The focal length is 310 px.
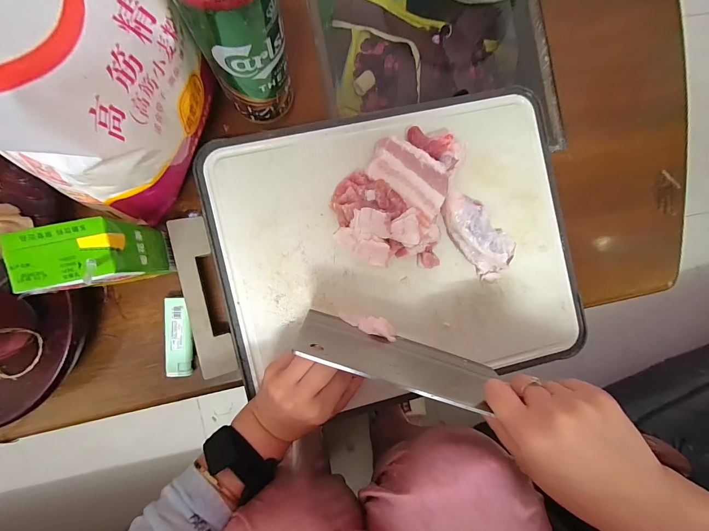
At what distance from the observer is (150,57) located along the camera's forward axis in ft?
0.608

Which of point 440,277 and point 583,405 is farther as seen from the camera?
point 440,277

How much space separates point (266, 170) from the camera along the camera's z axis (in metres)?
0.312

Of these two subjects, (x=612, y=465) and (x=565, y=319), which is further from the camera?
(x=565, y=319)

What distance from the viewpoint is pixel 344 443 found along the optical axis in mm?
634

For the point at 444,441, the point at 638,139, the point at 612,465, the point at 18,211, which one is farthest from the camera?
the point at 638,139

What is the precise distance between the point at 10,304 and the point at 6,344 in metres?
0.035

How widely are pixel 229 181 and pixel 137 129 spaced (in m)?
0.116

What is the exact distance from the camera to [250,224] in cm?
31.3

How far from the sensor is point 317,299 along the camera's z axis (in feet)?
1.034

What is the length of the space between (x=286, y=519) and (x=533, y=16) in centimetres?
54.2

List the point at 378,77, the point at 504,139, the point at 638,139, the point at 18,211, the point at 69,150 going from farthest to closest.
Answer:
the point at 378,77
the point at 638,139
the point at 504,139
the point at 18,211
the point at 69,150

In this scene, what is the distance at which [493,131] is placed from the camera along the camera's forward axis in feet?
1.094

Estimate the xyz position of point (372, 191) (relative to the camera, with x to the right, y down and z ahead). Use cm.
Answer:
(1.7, -7.0, 29.2)

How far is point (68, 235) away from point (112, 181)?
48 mm

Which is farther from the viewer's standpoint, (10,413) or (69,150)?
(10,413)

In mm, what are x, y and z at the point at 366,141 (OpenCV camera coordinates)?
(13, -128, 318)

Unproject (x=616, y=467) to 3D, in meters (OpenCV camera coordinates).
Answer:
(0.155, 0.119, 0.182)

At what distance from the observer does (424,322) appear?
0.326 m

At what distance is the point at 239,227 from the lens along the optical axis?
0.311m

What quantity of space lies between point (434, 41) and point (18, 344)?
1.864 feet

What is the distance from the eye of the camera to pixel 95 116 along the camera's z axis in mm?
167

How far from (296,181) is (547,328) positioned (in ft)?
1.032
